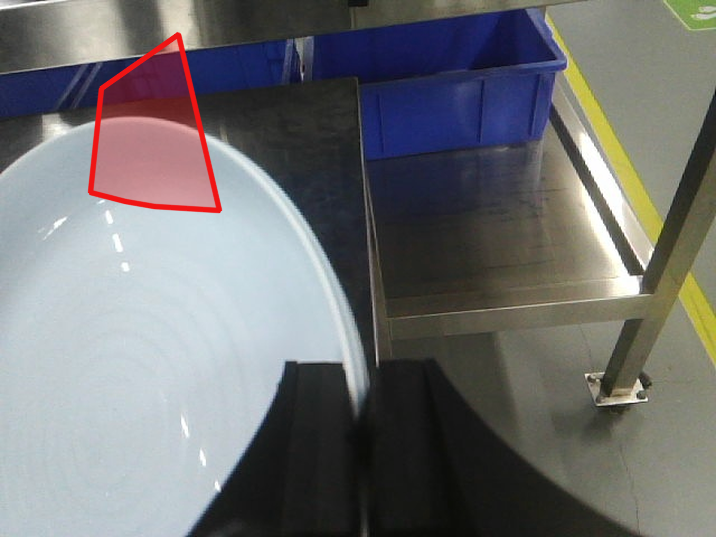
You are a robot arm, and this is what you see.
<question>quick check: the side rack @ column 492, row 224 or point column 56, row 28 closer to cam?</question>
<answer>point column 56, row 28</answer>
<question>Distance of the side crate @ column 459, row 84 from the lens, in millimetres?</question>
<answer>about 1027 millimetres</answer>
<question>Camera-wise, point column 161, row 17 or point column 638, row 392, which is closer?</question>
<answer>point column 161, row 17</answer>
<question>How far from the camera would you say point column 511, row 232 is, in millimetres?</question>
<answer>about 956 millimetres</answer>
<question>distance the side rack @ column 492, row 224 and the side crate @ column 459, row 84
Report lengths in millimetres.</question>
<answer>about 268 millimetres</answer>
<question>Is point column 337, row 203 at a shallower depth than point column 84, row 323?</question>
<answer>no</answer>
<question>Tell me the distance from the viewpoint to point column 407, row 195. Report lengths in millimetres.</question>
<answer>about 1066 millimetres</answer>
